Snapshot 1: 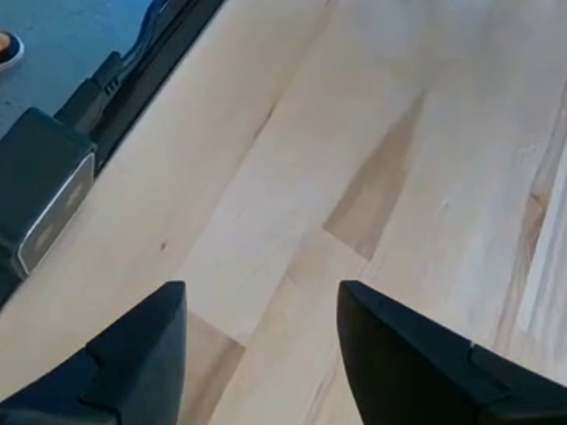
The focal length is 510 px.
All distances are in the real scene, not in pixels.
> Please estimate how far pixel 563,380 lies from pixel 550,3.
26.0 centimeters
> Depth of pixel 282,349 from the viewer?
22.7 centimeters
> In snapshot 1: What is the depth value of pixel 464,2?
34.5 centimeters
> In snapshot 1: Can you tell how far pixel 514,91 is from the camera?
34.3 centimeters
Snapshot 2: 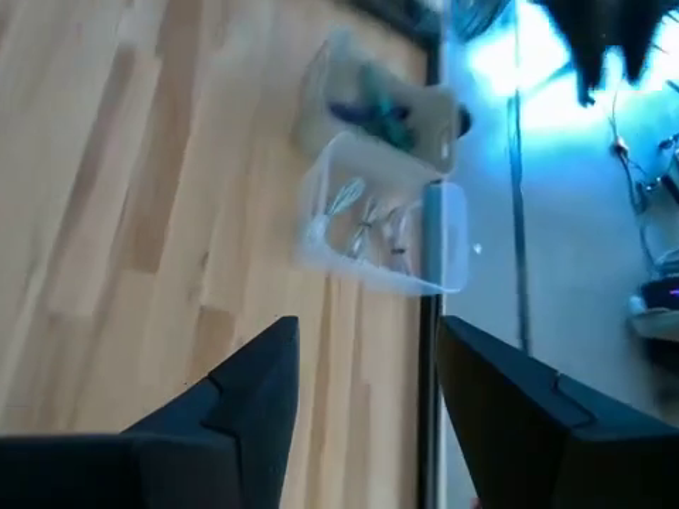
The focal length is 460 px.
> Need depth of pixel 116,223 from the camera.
41.1 centimeters
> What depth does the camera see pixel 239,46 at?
53.3 centimeters
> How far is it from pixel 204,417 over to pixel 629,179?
337.3 centimeters
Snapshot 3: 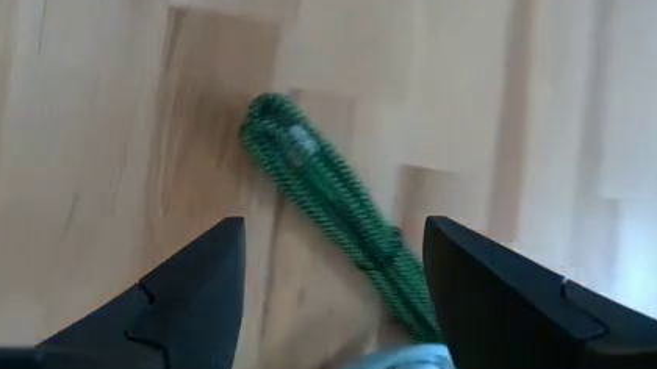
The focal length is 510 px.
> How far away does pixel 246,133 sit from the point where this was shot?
16.0 centimeters
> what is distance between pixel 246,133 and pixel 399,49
6.8 centimeters
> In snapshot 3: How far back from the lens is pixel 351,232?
17.1 centimeters
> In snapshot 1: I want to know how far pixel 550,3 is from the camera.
38.4 centimeters
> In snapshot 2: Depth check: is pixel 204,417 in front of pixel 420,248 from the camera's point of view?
yep
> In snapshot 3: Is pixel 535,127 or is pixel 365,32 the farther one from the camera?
pixel 535,127
